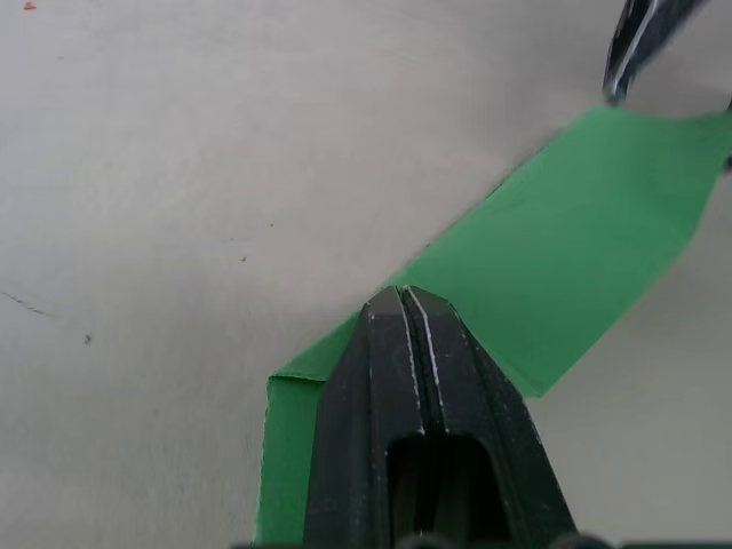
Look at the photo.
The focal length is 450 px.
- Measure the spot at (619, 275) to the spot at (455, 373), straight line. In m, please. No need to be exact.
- 0.07 metres
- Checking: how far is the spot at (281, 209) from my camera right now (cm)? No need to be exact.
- 12 centimetres
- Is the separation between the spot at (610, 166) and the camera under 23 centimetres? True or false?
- True
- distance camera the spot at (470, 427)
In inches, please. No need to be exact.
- 2 inches
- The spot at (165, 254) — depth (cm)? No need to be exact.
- 11 centimetres
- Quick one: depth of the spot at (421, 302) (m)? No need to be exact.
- 0.08 metres
